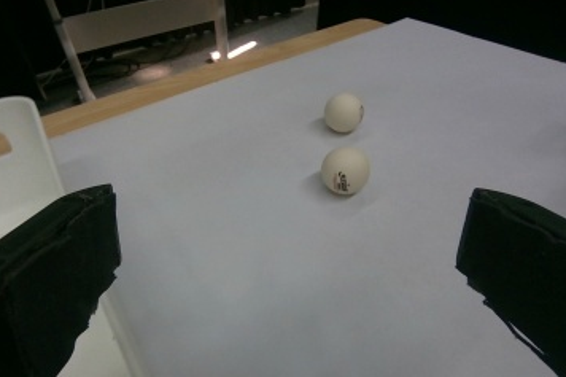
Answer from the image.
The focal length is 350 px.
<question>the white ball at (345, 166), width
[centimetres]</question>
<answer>3.9 cm.</answer>
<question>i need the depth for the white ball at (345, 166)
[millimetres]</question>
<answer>276 mm.</answer>
